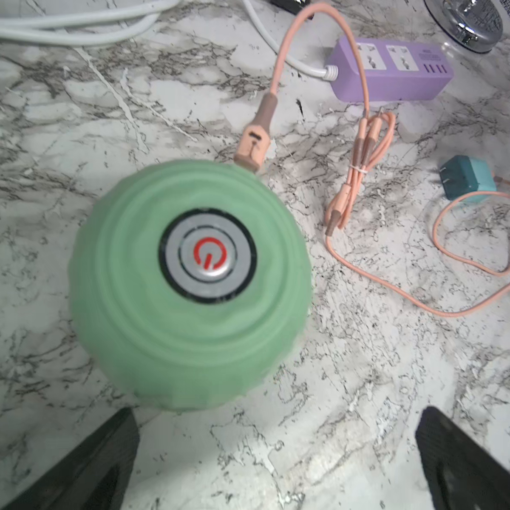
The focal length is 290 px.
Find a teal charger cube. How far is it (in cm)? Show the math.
Pixel: (465, 174)
Edge pixels: (462, 155), (470, 191)
Size in pixels = √((470 - 462)² + (191 - 155)²) = 37 px
Physical size ≈ 3.8 cm
Distance = focal length · physical size / size in pixels = 290 · 3.8 / 37 = 29.8 cm
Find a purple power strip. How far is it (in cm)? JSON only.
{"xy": [409, 71], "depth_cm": 30.4}
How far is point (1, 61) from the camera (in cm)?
19.5
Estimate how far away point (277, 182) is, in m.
0.239
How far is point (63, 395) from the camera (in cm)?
15.1
